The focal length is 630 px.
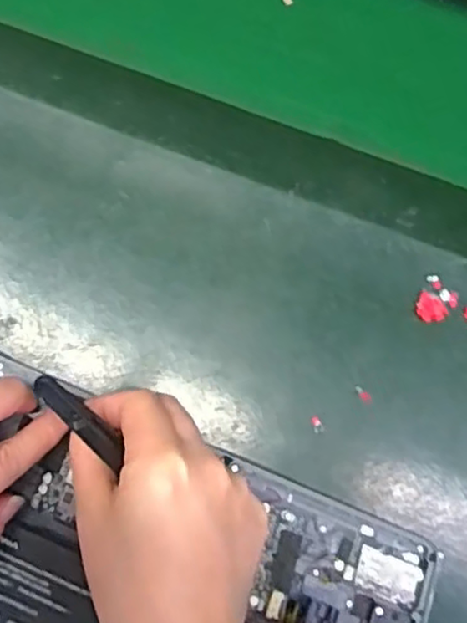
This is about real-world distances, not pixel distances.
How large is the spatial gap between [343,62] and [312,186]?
0.307ft

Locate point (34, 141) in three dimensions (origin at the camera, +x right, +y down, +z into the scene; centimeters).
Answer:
(-11.5, -9.9, 34.4)

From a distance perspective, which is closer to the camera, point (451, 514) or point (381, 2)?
point (451, 514)

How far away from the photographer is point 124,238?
0.350 metres

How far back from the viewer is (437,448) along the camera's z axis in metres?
0.365

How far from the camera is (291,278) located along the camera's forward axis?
36.1cm

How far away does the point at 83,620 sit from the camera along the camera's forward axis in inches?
12.34

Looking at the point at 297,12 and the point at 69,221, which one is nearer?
the point at 69,221

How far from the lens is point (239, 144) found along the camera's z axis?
1.193 ft

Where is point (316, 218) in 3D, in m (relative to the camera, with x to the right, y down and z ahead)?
(0.046, -0.056, 0.365)

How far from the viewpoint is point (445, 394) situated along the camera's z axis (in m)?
0.371

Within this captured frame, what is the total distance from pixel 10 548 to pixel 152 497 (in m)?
0.099

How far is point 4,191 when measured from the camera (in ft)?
1.111

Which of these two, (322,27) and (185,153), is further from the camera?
(322,27)

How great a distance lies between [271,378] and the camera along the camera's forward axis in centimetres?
35.4

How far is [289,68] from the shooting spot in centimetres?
38.9

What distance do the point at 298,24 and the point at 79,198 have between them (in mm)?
185

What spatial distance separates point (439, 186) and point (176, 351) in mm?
180

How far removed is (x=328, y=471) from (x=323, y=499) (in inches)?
0.68

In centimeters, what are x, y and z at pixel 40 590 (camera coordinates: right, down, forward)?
(-9.1, 12.5, 31.2)

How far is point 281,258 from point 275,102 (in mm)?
100
